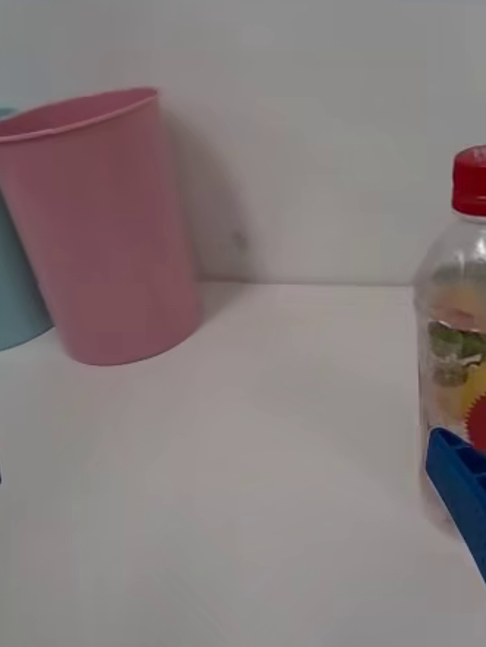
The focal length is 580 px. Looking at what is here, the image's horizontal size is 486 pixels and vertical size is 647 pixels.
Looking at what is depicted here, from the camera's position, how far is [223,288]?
24.69 inches

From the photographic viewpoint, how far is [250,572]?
0.33 meters

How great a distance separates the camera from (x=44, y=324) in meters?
0.61

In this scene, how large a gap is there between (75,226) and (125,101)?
0.16 m

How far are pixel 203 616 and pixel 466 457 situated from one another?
0.766 feet

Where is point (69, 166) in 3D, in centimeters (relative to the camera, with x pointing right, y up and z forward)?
(-13.4, 12.2, 43.3)

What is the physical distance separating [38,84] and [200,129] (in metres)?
0.19

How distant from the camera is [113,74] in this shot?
560 mm

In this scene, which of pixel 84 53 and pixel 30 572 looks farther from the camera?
pixel 84 53

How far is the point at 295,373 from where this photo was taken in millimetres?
479

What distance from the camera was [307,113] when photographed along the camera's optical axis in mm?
517

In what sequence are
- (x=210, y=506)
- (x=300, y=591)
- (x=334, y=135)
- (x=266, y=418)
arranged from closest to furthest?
(x=300, y=591)
(x=210, y=506)
(x=266, y=418)
(x=334, y=135)

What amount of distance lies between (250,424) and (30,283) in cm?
29.1

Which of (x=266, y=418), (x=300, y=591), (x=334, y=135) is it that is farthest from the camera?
(x=334, y=135)

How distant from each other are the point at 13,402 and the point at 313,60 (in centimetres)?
39.9

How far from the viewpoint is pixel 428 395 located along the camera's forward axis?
0.30 meters

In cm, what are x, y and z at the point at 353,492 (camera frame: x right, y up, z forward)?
(6.8, -10.4, 36.8)

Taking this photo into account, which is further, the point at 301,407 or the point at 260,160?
the point at 260,160

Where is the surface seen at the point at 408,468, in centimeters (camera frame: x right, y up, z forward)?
(10.4, -9.1, 37.7)

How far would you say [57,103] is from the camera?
1.790 ft

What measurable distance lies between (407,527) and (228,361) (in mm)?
215

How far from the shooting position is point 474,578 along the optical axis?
309 millimetres
